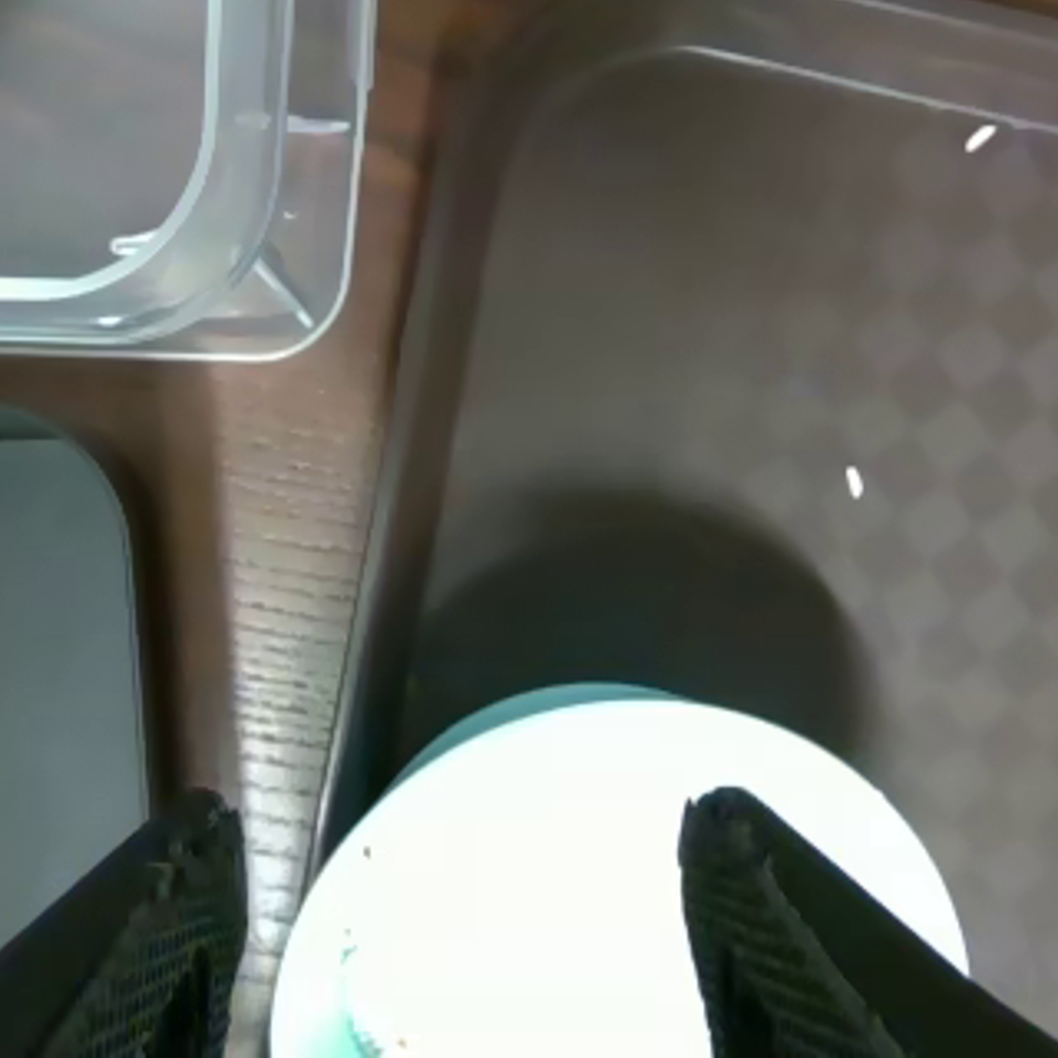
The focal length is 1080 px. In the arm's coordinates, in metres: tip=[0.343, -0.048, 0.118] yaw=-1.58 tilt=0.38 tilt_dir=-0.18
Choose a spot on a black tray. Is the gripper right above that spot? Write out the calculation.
Black tray: at (950, 424)
Going straight down, the gripper lands at: (405, 581)
Error right in the picture: about 0.113 m
Error up in the picture: about 0.033 m
Picture right, in the arm's axes = (cos(yaw), sin(yaw)) = (cos(-1.58), sin(-1.58)) = (-0.009, -1.000)
Picture up, in the arm's axes = (-sin(yaw), cos(yaw)) = (1.000, -0.009)
Move = error right * picture right + error up * picture up = 0.113 * (-0.009, -1.000) + 0.033 * (1.000, -0.009) = (0.032, -0.113) m
New position = tip + move = (0.343, -0.048) + (0.032, -0.113) = (0.375, -0.161) m
Length of the move = sqrt(0.032^2 + (-0.113)^2) = 0.117 m
Lined up (within 0.02 m)? 0.117 >= 0.02, so no
